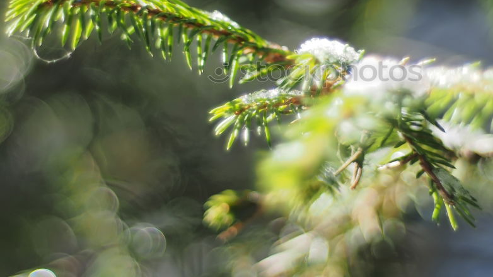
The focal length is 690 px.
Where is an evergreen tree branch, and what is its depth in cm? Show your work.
Pixel: (137, 22)
Endpoints: (11, 2), (289, 52)
Span in the image = √((289 − 11)² + (52 − 2)²) = 282 px
Real span ≈ 8.0 cm
Depth = focal length × real span / span in the image = 690 × 8.0 / 282 = 19.6 cm
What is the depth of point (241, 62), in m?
0.20
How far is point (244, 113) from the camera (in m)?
0.18
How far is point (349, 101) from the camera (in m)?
0.16
